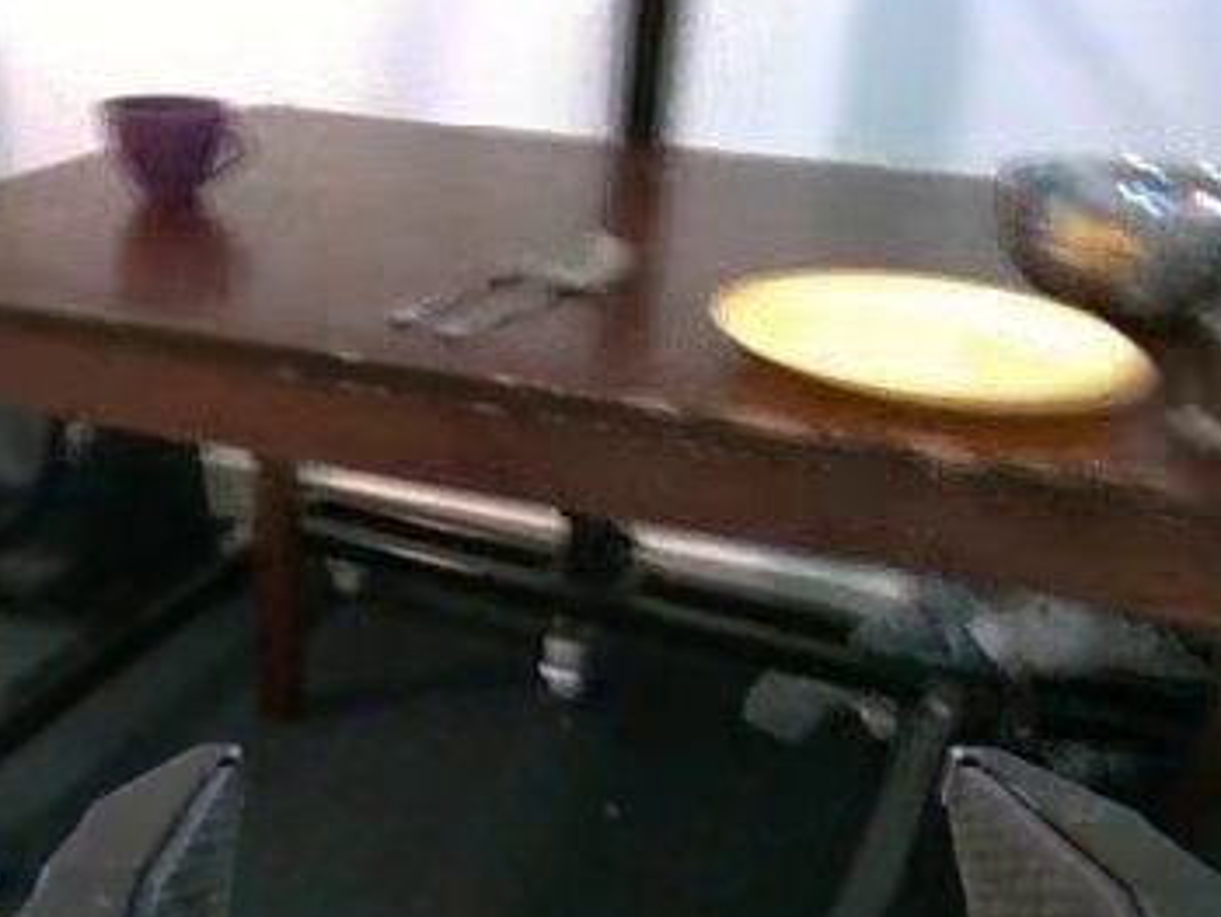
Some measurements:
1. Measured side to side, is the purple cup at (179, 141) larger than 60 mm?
yes
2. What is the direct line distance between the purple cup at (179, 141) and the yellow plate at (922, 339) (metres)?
About 0.513 m apart.
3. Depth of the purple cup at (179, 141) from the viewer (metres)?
About 0.941 m from the camera.
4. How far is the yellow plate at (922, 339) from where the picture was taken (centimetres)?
Approximately 68.7 cm.
